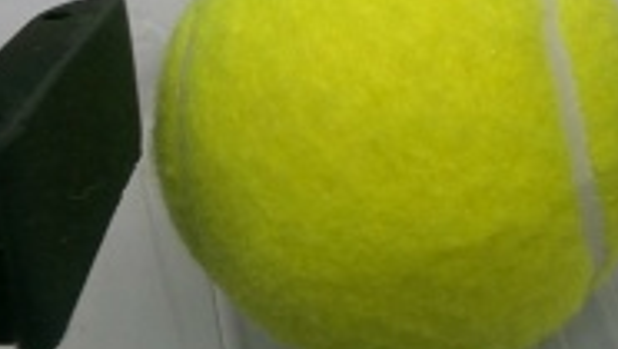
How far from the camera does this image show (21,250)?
0.075m

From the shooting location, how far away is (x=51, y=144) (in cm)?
7.8

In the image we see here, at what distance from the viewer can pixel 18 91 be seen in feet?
0.251

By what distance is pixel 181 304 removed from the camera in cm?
14.6

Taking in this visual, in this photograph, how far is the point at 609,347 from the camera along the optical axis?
0.408ft

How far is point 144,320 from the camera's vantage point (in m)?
0.147

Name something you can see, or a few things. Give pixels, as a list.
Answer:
- tennis ball (407, 124)

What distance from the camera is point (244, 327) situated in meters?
0.142
